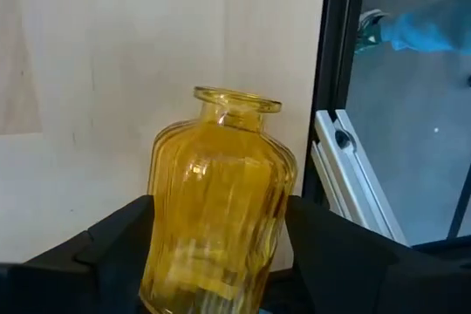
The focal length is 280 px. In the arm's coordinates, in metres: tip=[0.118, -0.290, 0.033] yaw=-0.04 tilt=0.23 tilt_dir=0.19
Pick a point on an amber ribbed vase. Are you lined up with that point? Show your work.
Amber ribbed vase: pixel (217, 192)
Going straight down, the gripper lands at: (224, 208)
Gap right in the image ≈ -0.005 m
Gap up in the image ≈ 0.012 m
Image right, in the arm's axes = (cos(yaw), sin(yaw)) = (cos(-0.04), sin(-0.04)) = (0.999, -0.040)
Image up, in the arm's axes = (-sin(yaw), cos(yaw)) = (0.040, 0.999)
Move = gap right · image right + gap up · image up = -0.005 · (0.999, -0.040) + 0.012 · (0.040, 0.999) = (-0.005, 0.012) m
New position = tip + move = (0.118, -0.290) + (-0.005, 0.012) = (0.113, -0.278) m
Distance to move = √((-0.005)² + 0.012²) = 0.013 m
Lined up (within 0.02 m)? 0.013 < 0.02, so yes
